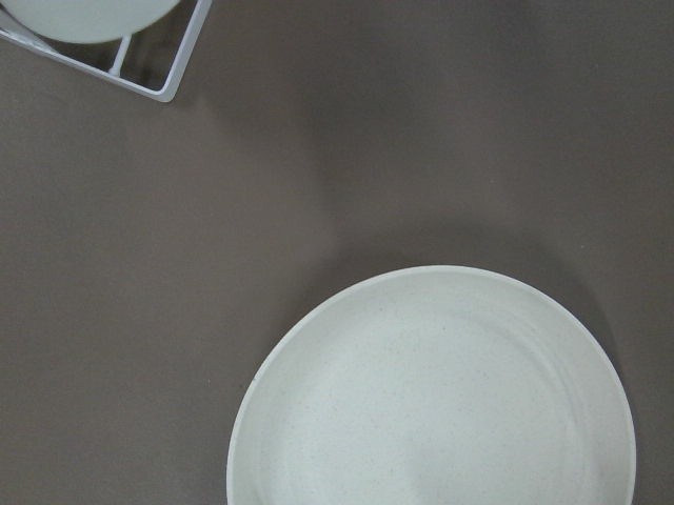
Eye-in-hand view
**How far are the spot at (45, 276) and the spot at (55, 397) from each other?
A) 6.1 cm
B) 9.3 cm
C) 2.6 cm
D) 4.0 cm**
A

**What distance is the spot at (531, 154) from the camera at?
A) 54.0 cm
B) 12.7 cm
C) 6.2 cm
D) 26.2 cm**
D

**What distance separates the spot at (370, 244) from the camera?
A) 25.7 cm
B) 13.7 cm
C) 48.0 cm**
A

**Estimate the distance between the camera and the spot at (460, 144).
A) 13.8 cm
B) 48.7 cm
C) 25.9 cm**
C

